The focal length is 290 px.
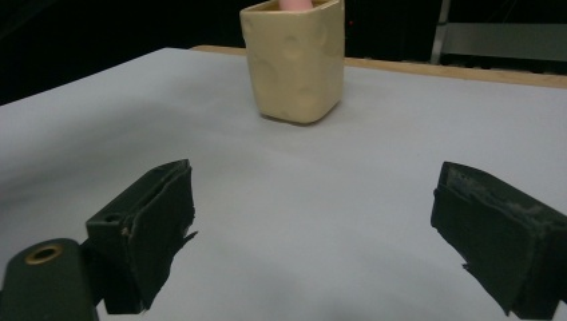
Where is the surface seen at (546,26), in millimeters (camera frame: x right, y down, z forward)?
(1134, -578, 1249)

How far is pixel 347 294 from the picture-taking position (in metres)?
0.157

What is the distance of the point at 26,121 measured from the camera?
40.2 cm

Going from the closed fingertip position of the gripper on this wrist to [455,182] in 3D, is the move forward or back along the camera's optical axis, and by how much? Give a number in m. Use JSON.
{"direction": "back", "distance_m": 0.033}

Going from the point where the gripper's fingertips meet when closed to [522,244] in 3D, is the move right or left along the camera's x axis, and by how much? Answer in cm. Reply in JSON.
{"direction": "right", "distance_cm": 4.2}

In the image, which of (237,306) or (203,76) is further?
(203,76)

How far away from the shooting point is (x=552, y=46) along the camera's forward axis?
1.270 meters

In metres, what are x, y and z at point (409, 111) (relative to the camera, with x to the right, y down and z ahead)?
(0.135, -0.051, 0.308)

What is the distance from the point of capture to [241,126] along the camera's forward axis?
32.2cm

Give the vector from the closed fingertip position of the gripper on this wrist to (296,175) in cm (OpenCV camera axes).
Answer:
(0.2, 0.7, 13.0)

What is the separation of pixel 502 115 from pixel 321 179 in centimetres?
19.7

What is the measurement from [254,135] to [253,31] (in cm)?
9.9

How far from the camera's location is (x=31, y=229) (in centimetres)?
22.5

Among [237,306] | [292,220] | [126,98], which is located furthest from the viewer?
[126,98]

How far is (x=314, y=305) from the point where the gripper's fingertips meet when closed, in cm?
8.3

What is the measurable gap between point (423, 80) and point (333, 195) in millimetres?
243

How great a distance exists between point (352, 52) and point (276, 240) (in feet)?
6.354

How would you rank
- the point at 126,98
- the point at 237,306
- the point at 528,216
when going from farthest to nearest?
the point at 126,98
the point at 237,306
the point at 528,216

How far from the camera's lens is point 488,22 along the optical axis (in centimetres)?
138.6

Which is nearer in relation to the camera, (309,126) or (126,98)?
(309,126)

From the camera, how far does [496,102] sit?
30.5cm

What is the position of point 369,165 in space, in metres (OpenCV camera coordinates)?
(0.072, 0.004, 0.243)

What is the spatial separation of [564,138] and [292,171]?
230mm

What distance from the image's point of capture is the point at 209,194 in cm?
23.6

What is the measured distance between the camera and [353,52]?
74.96 inches

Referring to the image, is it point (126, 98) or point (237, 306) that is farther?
point (126, 98)

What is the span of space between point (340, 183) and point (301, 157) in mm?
49
